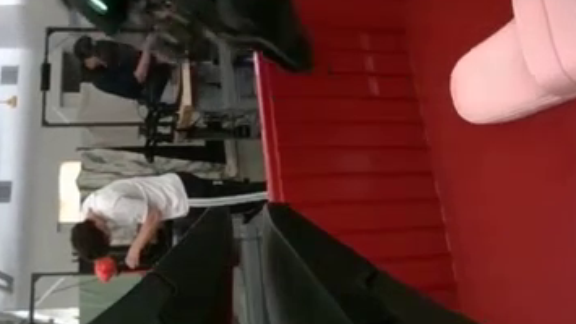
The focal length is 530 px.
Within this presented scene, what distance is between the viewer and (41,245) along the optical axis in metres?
4.20

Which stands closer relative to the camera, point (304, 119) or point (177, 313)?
point (177, 313)

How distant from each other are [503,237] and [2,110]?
450.6 centimetres

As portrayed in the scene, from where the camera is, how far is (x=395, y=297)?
7.0cm

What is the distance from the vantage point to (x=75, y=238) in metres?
2.77

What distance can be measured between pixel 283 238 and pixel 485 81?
1.574ft

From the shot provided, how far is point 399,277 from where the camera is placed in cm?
59.8

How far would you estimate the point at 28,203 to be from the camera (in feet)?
13.74

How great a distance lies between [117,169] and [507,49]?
4346 millimetres

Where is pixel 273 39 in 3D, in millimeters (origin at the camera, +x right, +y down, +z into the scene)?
(-14, -103, 442)

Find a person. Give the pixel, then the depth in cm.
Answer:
(120, 219), 291.8 cm

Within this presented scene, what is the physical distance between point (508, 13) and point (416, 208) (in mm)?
228

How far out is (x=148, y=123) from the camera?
379.1cm

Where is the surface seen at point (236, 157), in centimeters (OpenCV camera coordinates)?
(-43.9, -3.5, 428.6)

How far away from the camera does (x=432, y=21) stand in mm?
657

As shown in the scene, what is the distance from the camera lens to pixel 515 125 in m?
0.55

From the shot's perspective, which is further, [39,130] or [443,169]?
[39,130]
